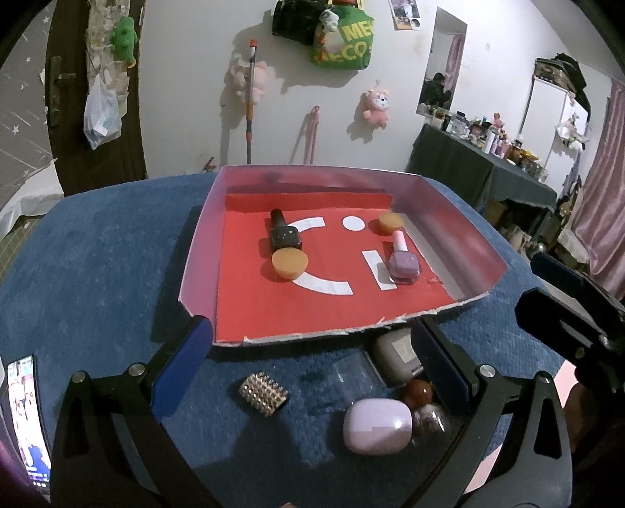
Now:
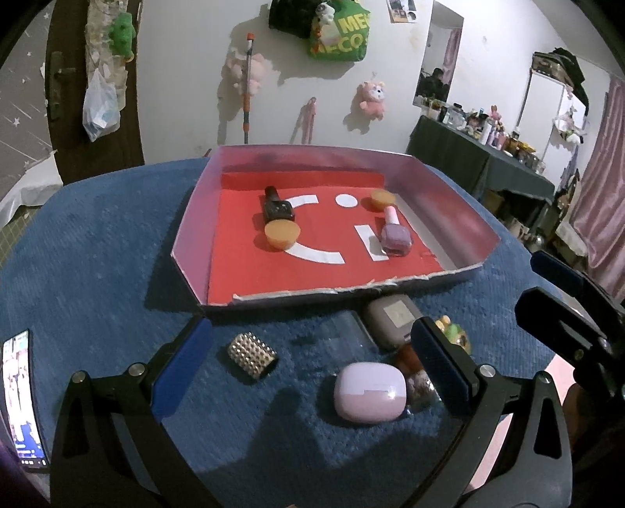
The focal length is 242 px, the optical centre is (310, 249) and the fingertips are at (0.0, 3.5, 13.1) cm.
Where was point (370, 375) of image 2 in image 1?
[378, 412]
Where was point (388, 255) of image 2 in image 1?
[396, 283]
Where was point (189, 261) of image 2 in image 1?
[195, 294]
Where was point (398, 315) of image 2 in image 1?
[406, 350]
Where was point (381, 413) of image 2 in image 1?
[388, 446]
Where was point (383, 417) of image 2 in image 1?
[390, 450]
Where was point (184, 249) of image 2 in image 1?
[191, 281]
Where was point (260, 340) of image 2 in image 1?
[271, 379]
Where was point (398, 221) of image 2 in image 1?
[406, 247]
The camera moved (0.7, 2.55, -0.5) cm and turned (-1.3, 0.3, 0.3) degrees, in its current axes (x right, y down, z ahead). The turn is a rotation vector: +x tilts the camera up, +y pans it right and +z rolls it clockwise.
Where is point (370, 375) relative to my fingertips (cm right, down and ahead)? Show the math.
Same point in image 1: (378, 412)
Lens distortion: too large to triangulate
Depth by eye ~ 14.4 cm
Right of the camera ~ 4.1 cm
Down from the camera ~ 8.5 cm
Offset = (right, down, depth) - fingertips = (4.1, 8.5, 14.4) - (0.0, 3.5, 13.1) = (4.1, 5.0, 1.3) cm
Is that point where the fingertips would close? no
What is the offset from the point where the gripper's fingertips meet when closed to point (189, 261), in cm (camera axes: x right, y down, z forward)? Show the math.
Same point in image 1: (195, 294)
Lens distortion: too large to triangulate
Depth by eye ~ 16.8 cm
Right of the camera ~ -9.2 cm
Down from the camera ~ 0.9 cm
Offset = (right, down, depth) - fingertips = (-9.2, 0.9, 16.8) - (0.0, 3.5, 13.1) = (-9.2, -2.6, 3.7) cm
Is that point where the fingertips would close? no
